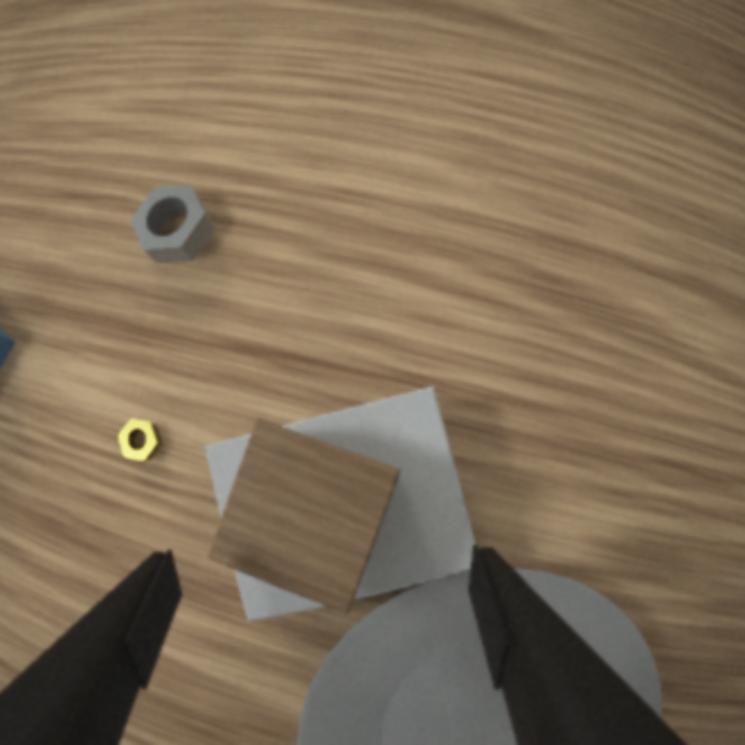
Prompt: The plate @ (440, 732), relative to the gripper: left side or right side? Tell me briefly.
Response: Aligning the TCP with the plate @ (440, 732) requires a shift to the right.

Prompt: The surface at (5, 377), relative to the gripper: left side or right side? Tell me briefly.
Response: Aligning the TCP with the surface at (5, 377) requires a shift to the left.

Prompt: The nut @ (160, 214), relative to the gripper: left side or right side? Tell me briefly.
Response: Aligning the TCP with the nut @ (160, 214) requires a shift to the left.

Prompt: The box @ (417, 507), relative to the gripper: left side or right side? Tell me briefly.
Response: Aligning the TCP with the box @ (417, 507) requires a shift to the right.

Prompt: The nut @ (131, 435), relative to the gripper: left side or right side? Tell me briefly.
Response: Aligning the TCP with the nut @ (131, 435) requires a shift to the left.

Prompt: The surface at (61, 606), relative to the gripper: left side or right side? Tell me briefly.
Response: Aligning the TCP with the surface at (61, 606) requires a shift to the left.

